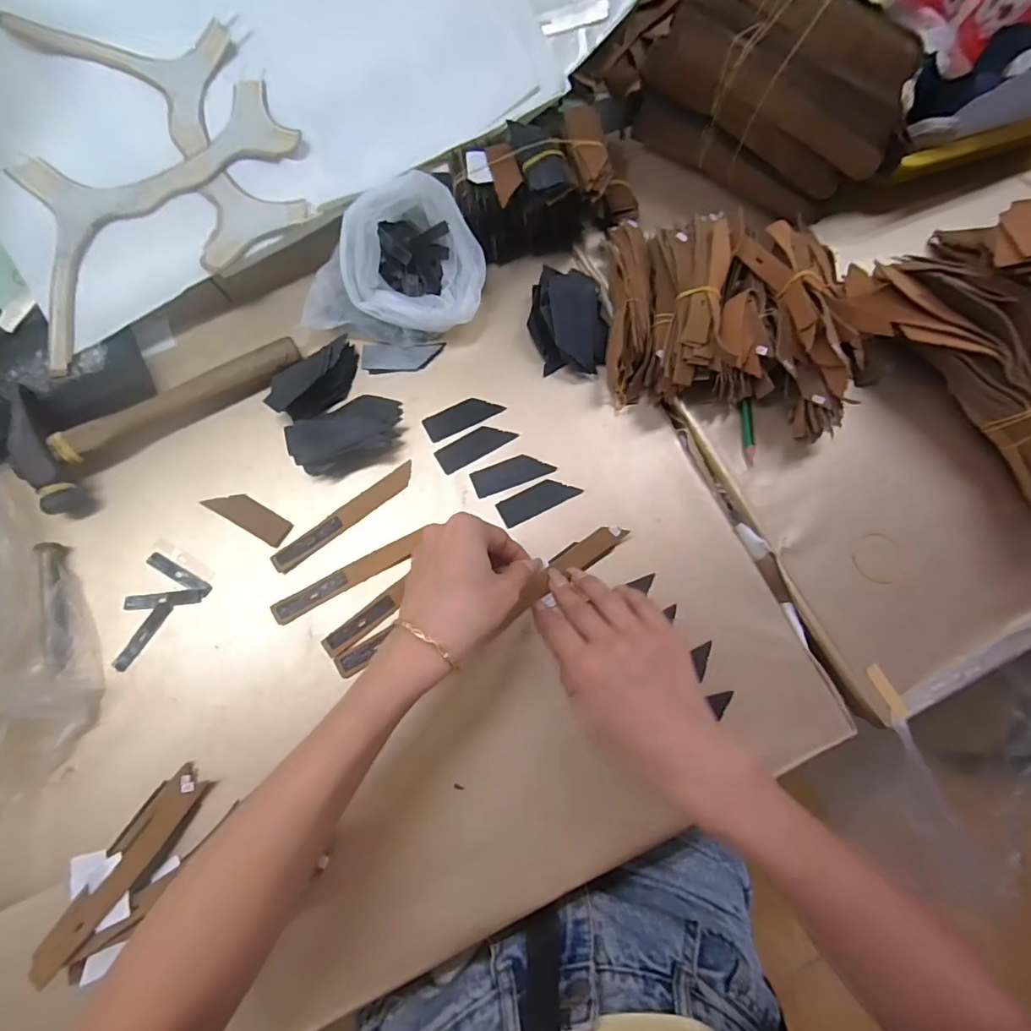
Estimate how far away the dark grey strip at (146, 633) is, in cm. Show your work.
Endpoints: (168, 603), (116, 671)
True size: about 6.2 cm
Size in pixels = sqrt((168 - 116)^2 + (671 - 603)^2) = 86 px
Focal length: about 510 px
Depth = focal length * true size / size in pixels = 510 * 6.2 / 86 = 36.8 cm
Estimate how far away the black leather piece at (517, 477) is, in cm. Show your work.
Endpoints: (476, 495), (555, 467)
True size: about 6.6 cm
Size in pixels = sqrt((555 - 476)^2 + (495 - 467)^2) = 84 px
Depth = focal length * true size / size in pixels = 510 * 6.6 / 84 = 40.1 cm
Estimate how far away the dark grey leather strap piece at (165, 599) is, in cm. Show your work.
Endpoints: (123, 604), (207, 594)
True size: about 6.2 cm
Size in pixels = sqrt((207 - 123)^2 + (604 - 594)^2) = 85 px
Depth = focal length * true size / size in pixels = 510 * 6.2 / 85 = 37.2 cm
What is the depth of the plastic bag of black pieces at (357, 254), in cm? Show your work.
Endpoints: (312, 283), (485, 283)
True size: about 14.0 cm
Size in pixels = 485 - 312 = 173 px
Depth = focal length * true size / size in pixels = 510 * 14.0 / 173 = 41.3 cm
